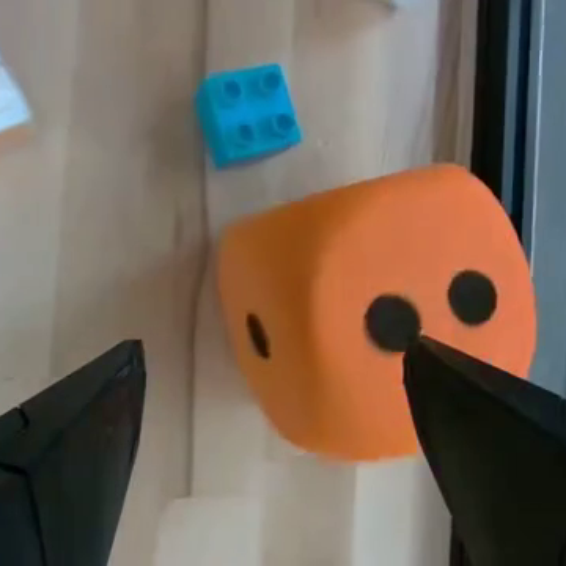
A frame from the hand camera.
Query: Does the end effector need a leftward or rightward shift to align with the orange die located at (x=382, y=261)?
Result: right
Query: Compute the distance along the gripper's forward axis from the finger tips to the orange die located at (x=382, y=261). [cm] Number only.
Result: 3.9
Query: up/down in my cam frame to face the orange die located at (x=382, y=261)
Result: up
